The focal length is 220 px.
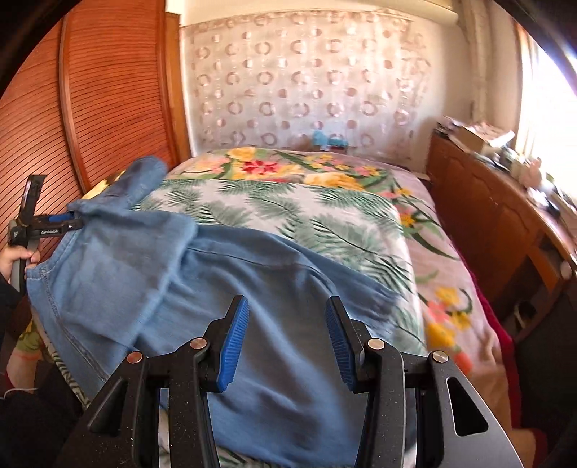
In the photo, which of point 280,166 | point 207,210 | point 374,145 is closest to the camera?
point 207,210

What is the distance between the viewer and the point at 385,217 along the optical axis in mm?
348

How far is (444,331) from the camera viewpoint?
0.406 m

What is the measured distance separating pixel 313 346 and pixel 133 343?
177 millimetres

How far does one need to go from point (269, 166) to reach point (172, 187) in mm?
797

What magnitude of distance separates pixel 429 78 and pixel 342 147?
1.080m

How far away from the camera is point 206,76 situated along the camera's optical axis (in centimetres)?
154.4

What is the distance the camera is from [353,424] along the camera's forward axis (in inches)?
5.01

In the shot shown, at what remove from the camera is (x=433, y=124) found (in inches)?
57.12

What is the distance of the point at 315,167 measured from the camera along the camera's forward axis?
45.12 inches

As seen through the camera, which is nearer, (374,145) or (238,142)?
(374,145)

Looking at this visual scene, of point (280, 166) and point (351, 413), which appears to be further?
point (280, 166)

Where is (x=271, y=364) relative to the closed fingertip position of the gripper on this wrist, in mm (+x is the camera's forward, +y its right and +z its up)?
(40, -15, -65)

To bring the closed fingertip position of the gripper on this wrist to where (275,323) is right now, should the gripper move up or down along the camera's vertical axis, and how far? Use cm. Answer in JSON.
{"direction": "down", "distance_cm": 3.8}

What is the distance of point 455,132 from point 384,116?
625mm

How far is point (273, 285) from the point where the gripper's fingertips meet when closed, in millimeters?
109

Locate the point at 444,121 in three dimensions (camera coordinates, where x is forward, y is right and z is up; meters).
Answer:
(1.315, 1.321, 1.041)

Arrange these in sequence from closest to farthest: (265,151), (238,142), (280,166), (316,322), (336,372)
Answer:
(336,372) < (316,322) < (280,166) < (265,151) < (238,142)

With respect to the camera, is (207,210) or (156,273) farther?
(207,210)

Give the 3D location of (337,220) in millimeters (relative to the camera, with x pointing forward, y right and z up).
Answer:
(344, 78, 39)

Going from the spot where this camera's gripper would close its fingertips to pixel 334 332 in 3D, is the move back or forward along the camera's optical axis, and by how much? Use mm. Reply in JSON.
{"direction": "back", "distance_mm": 30}

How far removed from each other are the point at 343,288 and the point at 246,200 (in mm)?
243

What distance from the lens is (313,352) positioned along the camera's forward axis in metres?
0.182

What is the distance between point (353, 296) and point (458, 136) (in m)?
1.736

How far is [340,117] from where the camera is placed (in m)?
1.665

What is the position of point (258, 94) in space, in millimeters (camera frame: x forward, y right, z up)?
(1633, -260, 1337)

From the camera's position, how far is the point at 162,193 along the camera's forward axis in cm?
43.8
